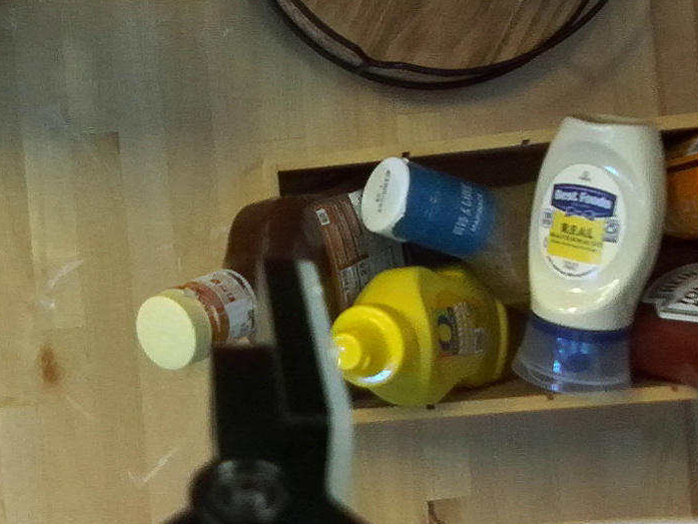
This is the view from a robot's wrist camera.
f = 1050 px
<question>Is distance camera to the spot at (x=542, y=387) smaller than 1000 millimeters? Format: JSON</question>
<answer>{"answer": true}</answer>
<question>From this vantage point, how far off is the spot at (x=566, y=142) (mm)? A rough figure will do. Format: JSON</question>
<answer>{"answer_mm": 545}</answer>
<question>In this picture, how far from the camera is the spot at (x=218, y=60) (mm)? A rough figure will do. Format: JSON</question>
<answer>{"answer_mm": 627}</answer>
